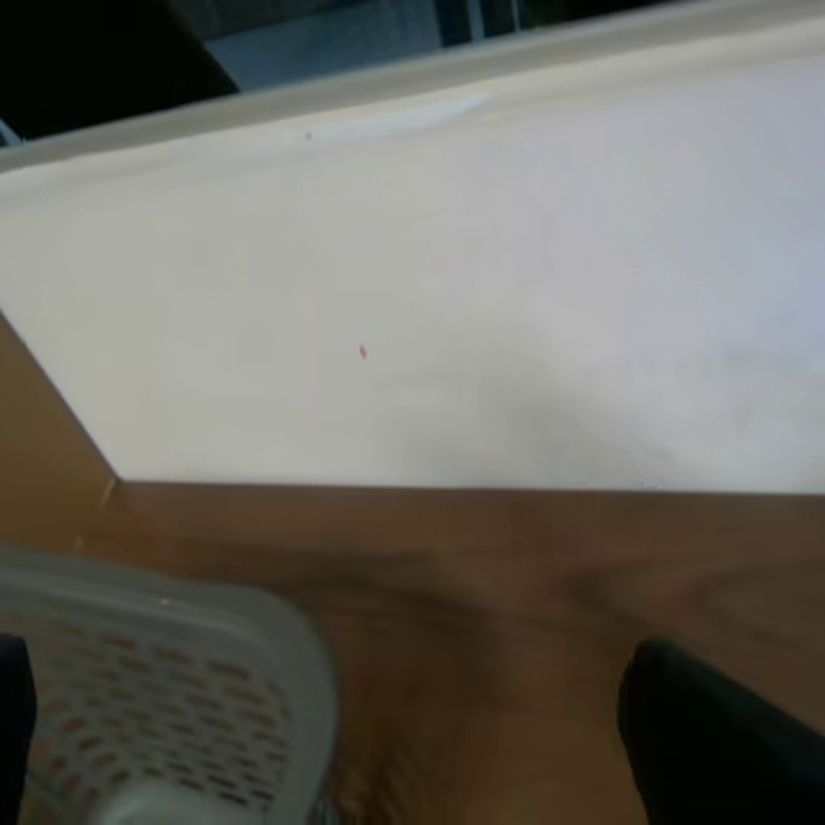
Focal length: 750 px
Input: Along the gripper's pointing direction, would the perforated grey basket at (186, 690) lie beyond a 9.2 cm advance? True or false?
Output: True.
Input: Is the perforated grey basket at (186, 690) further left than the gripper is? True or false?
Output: True.
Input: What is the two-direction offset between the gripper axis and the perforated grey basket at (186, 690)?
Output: 7.3 cm to the left and 23.9 cm down.
